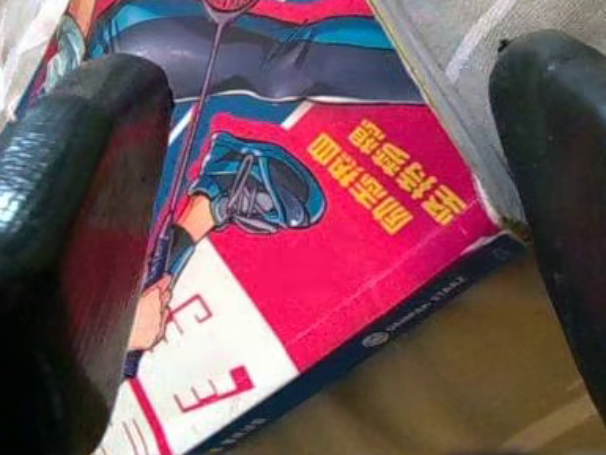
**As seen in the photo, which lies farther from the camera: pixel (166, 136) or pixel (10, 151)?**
Pixel (166, 136).

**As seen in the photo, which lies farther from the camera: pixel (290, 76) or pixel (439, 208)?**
Pixel (290, 76).

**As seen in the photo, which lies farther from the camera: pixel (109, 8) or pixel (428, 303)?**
Pixel (109, 8).

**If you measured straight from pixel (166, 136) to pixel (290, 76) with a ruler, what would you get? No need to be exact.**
Roughly 4 centimetres.

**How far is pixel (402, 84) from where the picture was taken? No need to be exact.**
Roughly 11 centimetres.

